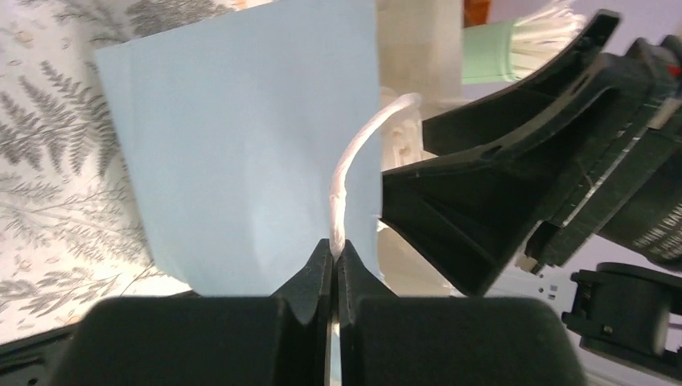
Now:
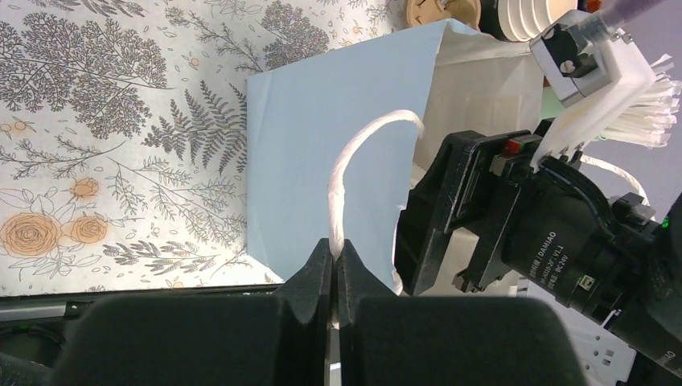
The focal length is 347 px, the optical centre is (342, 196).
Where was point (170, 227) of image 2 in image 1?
[44, 256]
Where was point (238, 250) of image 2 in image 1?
[147, 262]
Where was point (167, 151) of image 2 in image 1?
[14, 163]
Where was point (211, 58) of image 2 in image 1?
[48, 29]
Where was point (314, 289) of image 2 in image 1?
on the gripper
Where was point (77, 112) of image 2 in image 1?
out of view
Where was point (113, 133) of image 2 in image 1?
out of view
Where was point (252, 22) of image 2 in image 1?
out of view
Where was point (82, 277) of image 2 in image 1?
out of view
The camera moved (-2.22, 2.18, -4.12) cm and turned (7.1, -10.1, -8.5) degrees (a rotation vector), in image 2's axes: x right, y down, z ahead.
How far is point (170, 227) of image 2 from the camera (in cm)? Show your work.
In image 1: (44, 256)
Lens distortion: small
Without the rotation = (44, 256) rotated by (-7.1, 10.1, 8.5) degrees = (125, 255)
Disparity in x = 125 - 170 = -45 px
Pixels from centre = 125 - 342 = -217 px
Depth = (focal length · move right - pixels from centre · move ahead) / disparity = (347 · (-2.22) - (-217) · (-4.12)) / (-45) = (-770.34 - 894.04) / (-45) = -1664.38 / (-45) = 37.0 cm
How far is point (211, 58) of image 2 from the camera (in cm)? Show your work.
In image 1: (48, 29)
Lens distortion: small
Without the rotation = (48, 29) rotated by (-7.1, 10.1, 8.5) degrees = (171, 64)
Disparity in x = 171 - 211 = -40 px
Pixels from centre = 171 - 342 = -171 px
Depth = (focal length · move right - pixels from centre · move ahead) / disparity = (347 · (-2.22) - (-171) · (-4.12)) / (-40) = (-770.34 - 704.52) / (-40) = -1474.86 / (-40) = 36.9 cm
